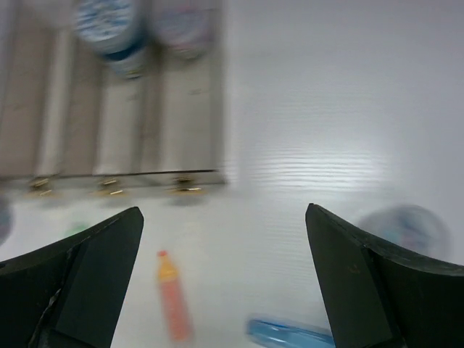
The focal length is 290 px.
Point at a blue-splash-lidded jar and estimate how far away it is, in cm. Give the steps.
Position in the image: (109, 25)
Opposite edges: (82, 39), (146, 39)
Size in the image = 146 − 82 = 64 px
Physical size ≈ 6.3 cm
Distance from the camera = focal length × physical size / size in the image = 290 × 6.3 / 64 = 28.5 cm
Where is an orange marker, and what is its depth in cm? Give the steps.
Position in the image: (176, 315)
Opposite edges: (161, 298), (181, 293)
Size in the image = √((181 − 161)² + (298 − 293)²) = 21 px
Physical size ≈ 2.0 cm
Distance from the camera = focal length × physical size / size in the image = 290 × 2.0 / 21 = 27.6 cm
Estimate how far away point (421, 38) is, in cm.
31.5
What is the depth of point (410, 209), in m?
0.282
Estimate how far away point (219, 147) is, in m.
0.320
